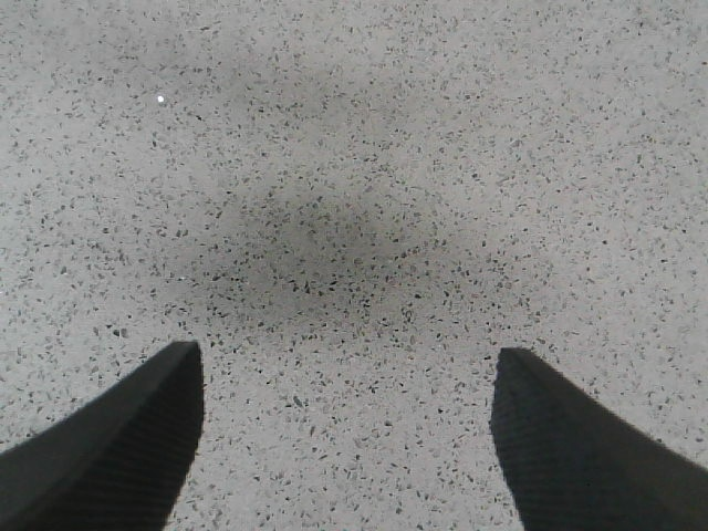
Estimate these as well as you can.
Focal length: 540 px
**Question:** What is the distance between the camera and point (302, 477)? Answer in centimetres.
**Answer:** 23.0

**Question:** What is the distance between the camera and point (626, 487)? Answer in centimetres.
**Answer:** 6.8

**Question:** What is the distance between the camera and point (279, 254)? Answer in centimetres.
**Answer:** 25.6

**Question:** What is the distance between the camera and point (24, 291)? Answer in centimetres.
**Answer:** 24.6

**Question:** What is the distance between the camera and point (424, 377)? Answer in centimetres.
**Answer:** 24.4

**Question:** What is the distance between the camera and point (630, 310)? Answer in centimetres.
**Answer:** 25.8

